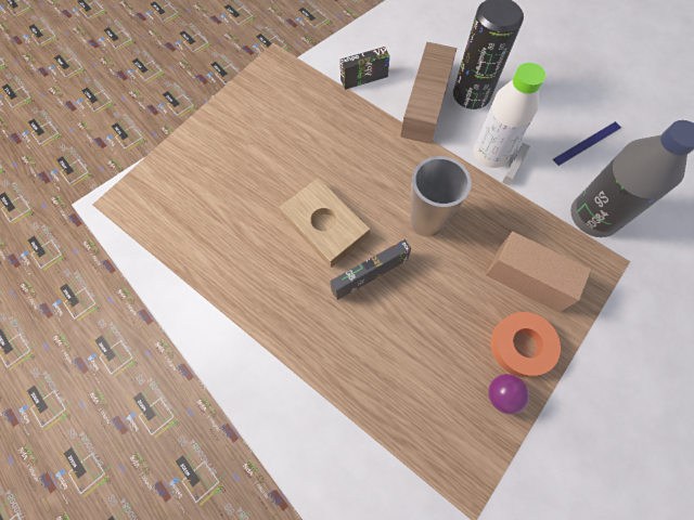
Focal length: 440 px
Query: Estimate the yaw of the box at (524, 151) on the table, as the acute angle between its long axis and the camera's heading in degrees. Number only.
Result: 31
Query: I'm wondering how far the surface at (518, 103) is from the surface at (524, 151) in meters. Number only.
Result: 0.104
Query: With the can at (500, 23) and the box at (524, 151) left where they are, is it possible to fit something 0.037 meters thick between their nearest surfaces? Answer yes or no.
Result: yes
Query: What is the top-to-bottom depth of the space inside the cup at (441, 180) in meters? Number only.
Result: 0.087
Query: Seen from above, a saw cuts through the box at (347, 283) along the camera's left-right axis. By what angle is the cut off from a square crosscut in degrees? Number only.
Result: 60
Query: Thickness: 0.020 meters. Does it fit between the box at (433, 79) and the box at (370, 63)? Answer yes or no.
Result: yes
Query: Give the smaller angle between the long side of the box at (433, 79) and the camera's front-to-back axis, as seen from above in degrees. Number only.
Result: 18
